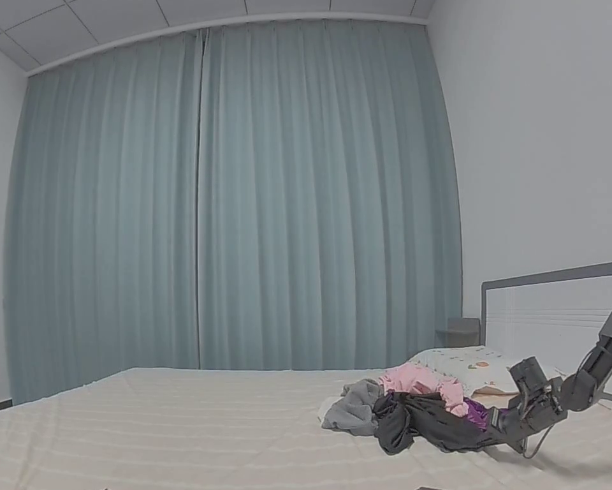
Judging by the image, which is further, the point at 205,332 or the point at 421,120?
the point at 421,120

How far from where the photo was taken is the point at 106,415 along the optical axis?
2.458 ft

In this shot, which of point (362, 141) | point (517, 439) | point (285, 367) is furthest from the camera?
point (362, 141)

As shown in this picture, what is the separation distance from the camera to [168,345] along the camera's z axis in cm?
190.1

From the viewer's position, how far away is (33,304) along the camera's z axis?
6.319ft

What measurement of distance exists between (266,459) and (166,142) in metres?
2.178

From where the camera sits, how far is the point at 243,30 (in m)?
2.401

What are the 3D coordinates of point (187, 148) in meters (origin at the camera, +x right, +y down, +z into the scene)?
(-0.775, -0.671, 2.171)

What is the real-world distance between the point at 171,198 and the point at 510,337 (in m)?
2.107

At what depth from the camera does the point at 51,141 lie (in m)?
2.200

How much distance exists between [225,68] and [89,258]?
1.653 meters

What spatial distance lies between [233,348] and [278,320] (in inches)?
13.03

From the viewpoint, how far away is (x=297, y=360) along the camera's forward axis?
191.8 centimetres

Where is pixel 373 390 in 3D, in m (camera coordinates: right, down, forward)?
(0.183, 0.364, 0.793)

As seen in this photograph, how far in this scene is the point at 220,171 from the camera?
2.143 m

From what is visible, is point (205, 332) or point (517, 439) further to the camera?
point (205, 332)

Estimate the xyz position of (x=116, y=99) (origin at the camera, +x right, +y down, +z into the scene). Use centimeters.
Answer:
(-136.9, -117.3, 226.6)

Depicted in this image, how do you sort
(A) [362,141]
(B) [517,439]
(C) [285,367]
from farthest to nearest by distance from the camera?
(A) [362,141] > (C) [285,367] > (B) [517,439]

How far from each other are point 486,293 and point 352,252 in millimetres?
815

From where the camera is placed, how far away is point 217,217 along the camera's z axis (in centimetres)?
208.0

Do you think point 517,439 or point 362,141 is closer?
point 517,439

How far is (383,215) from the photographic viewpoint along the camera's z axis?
2.131 metres

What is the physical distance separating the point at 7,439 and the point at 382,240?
6.699ft
